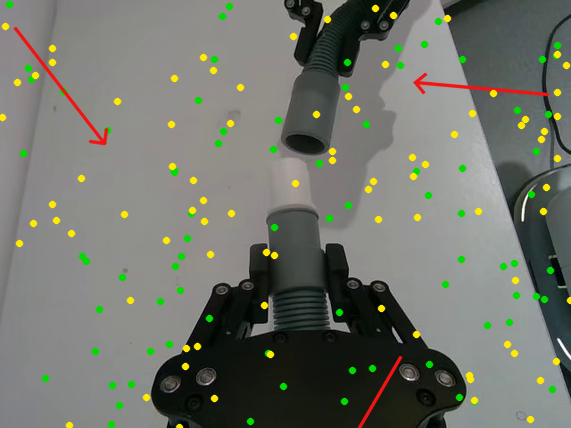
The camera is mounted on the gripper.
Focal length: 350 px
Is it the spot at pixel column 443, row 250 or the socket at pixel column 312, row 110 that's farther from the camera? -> the spot at pixel column 443, row 250
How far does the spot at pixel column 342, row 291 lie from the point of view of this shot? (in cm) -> about 15.3 centimeters
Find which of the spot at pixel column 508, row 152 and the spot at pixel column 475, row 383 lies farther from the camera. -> the spot at pixel column 508, row 152
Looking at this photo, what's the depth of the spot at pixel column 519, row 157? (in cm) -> about 81.5 centimeters
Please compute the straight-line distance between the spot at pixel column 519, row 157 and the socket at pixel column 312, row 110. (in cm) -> about 83.5 centimeters
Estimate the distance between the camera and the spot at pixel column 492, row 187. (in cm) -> about 23.2 centimeters
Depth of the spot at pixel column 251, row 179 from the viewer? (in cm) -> about 30.6 centimeters
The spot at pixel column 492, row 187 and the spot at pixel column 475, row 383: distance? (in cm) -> about 12.4 centimeters
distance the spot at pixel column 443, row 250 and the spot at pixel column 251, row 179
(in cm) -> about 16.3 centimeters
